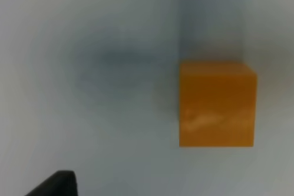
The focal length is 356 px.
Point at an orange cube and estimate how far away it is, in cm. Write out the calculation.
Position in the image: (217, 104)
Edges: (179, 104), (255, 104)
Apparent size = 255 − 179 = 76 px
Physical size ≈ 4.0 cm
Depth = focal length × physical size / apparent size = 356 × 4.0 / 76 = 18.7 cm
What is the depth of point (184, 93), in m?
0.18
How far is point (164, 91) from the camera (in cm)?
21.9
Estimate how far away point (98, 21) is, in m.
0.21
